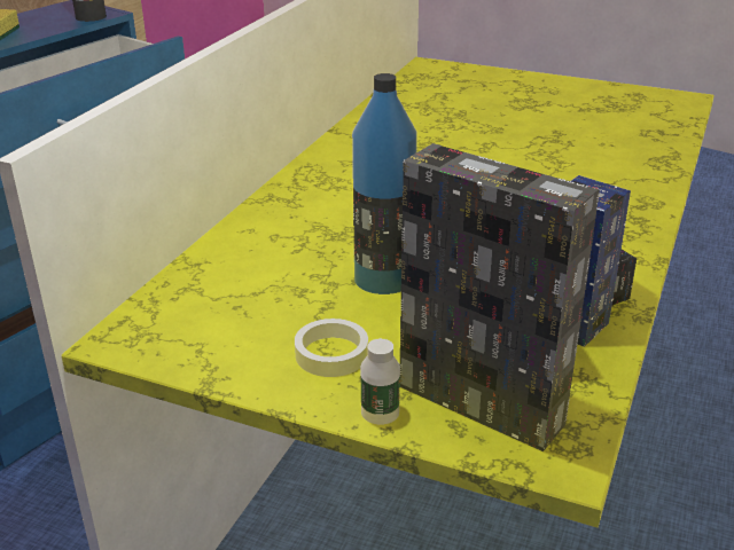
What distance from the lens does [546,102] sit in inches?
77.24

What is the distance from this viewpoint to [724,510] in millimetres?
1823

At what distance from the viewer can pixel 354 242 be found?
1.297 metres

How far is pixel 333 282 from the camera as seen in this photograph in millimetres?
1336

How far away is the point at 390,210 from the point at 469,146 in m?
0.577

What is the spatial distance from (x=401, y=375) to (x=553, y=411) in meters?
0.198

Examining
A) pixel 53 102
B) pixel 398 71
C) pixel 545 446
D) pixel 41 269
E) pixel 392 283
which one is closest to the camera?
pixel 545 446

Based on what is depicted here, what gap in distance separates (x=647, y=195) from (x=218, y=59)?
76.8cm

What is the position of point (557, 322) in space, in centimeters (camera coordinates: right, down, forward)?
(19.7, 4.9, 93.1)

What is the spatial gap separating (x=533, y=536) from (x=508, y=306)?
95.3cm

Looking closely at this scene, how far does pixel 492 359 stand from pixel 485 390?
0.154 ft

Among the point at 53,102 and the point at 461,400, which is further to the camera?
the point at 53,102

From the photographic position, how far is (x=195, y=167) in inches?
55.03

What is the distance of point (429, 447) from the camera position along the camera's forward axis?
1.031 meters

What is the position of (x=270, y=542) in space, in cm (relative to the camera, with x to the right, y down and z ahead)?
(-18.9, 52.2, 175.7)

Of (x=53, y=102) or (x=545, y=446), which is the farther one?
(x=53, y=102)

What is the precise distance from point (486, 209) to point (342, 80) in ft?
3.276

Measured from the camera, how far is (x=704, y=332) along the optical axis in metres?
2.352

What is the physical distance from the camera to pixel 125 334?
48.24 inches

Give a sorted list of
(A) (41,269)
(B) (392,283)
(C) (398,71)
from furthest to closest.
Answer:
(C) (398,71), (B) (392,283), (A) (41,269)

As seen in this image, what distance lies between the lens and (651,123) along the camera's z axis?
185.9 cm

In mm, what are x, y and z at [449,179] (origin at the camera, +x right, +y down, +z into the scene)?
(85, -100, 937)

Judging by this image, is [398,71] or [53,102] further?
[398,71]
